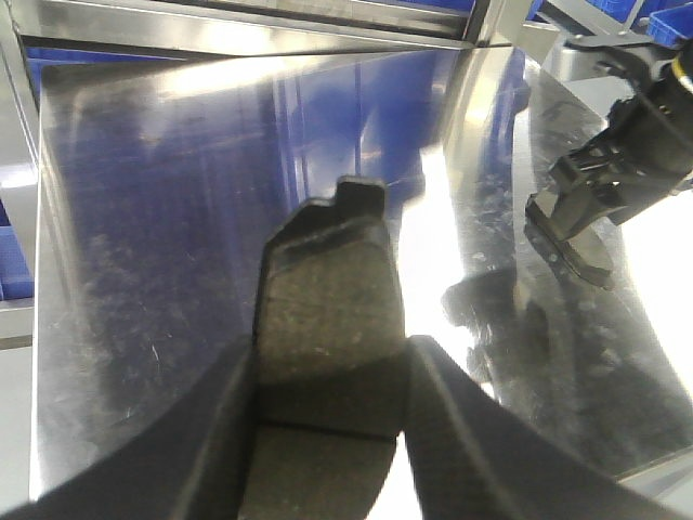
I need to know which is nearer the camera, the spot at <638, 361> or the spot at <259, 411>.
the spot at <259, 411>

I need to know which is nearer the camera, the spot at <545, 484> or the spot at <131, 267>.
the spot at <545, 484>

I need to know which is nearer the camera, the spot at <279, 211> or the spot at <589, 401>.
the spot at <589, 401>

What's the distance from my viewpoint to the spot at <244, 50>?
63.6 cm

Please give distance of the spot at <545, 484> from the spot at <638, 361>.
38.8 cm

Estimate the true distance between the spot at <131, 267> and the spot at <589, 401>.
33.4 cm

